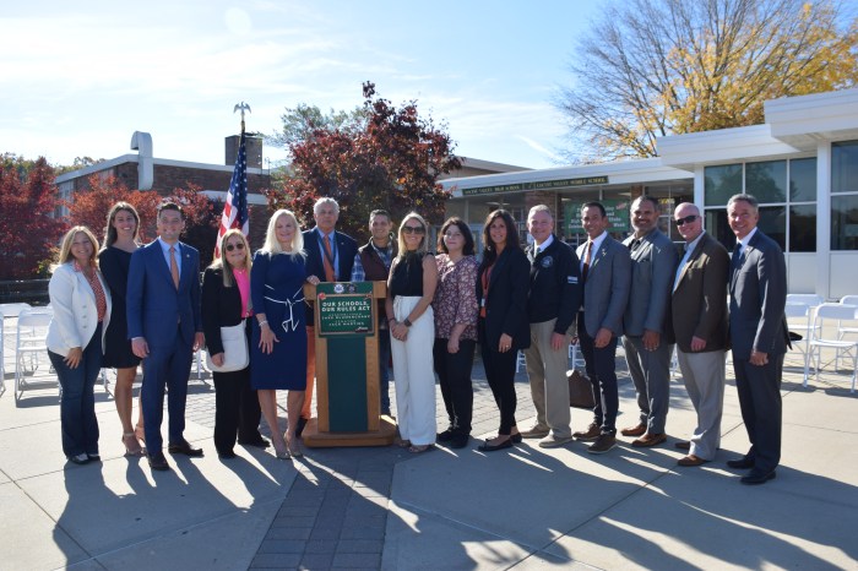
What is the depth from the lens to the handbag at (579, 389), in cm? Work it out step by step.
Edge pixels: (578, 369), (581, 409)
Physical size parallel to the image plane: about 34.9 cm
Apparent size = sqrt((581 - 578)^2 + (409 - 369)^2) = 40 px
Focal length: about 670 px
Depth = focal length * physical size / apparent size = 670 * 34.9 / 40 = 584.6 cm
